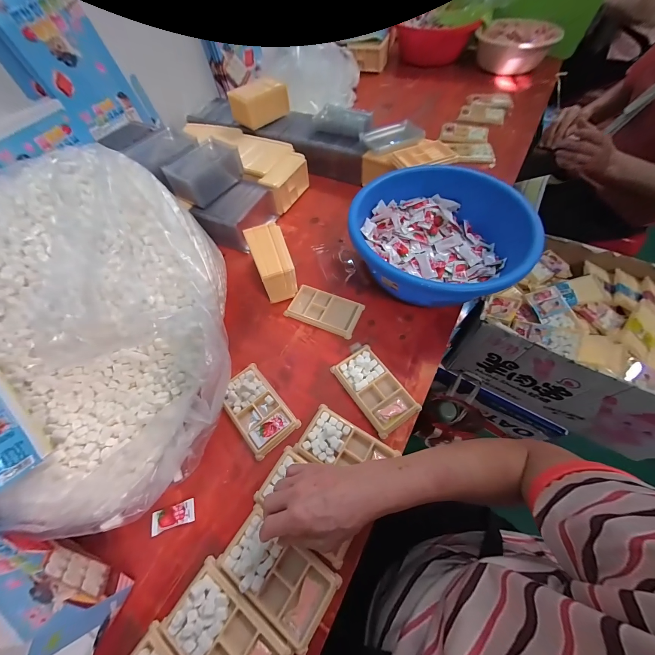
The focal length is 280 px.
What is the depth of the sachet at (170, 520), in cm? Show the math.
Opposite edges: (151, 525), (194, 509)
True span ≈ 6.3 cm
Apparent span = √((194 − 151)² + (525 − 509)²) = 46 px
Distance from the camera = focal length × true span / apparent span = 280 × 6.3 / 46 = 38.3 cm
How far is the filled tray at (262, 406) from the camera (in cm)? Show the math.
Opposite edges: (230, 379), (280, 442)
True span ≈ 12.8 cm
Apparent span = √((280 − 230)² + (442 − 379)²) = 80 px
Distance from the camera = focal length × true span / apparent span = 280 × 12.8 / 80 = 44.8 cm
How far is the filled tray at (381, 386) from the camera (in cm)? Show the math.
Opposite edges: (348, 357), (402, 424)
True span ≈ 14.1 cm
Apparent span = √((402 − 348)² + (424 − 357)²) = 86 px
Distance from the camera = focal length × true span / apparent span = 280 × 14.1 / 86 = 45.9 cm
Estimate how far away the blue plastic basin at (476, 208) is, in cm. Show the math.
Opposite edges: (348, 236), (544, 236)
True span ≈ 38.6 cm
Apparent span = 544 − 348 = 196 px
Distance from the camera = focal length × true span / apparent span = 280 × 38.6 / 196 = 55.1 cm
